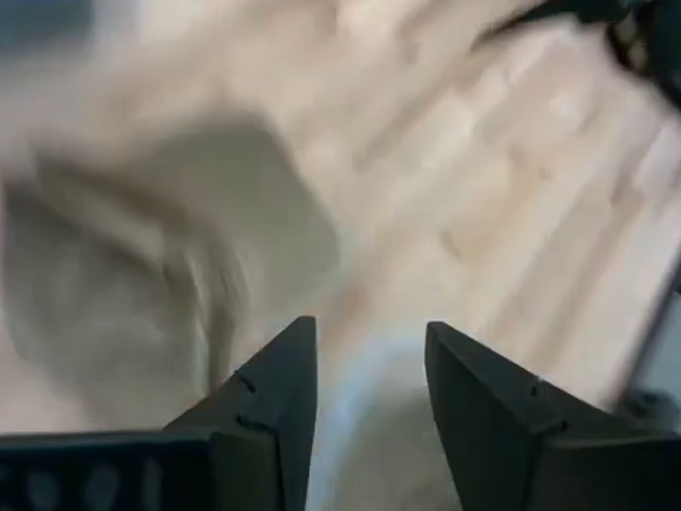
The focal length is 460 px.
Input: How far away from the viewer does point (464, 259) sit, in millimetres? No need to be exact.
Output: Around 424 millimeters.
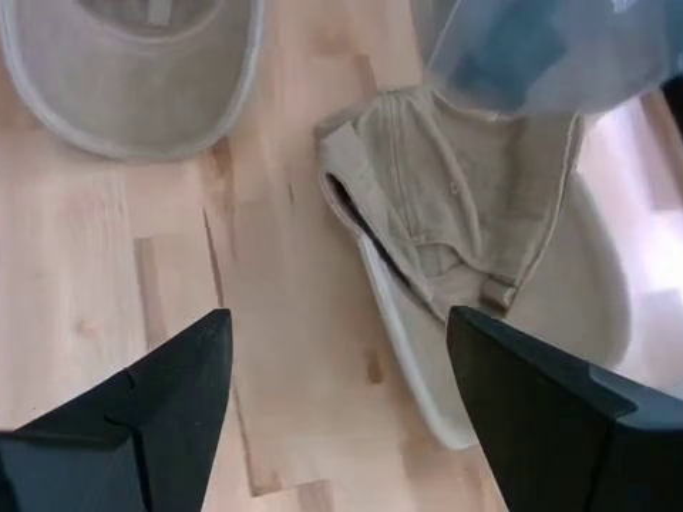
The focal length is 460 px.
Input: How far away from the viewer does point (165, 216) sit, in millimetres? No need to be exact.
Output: Around 278 millimeters.
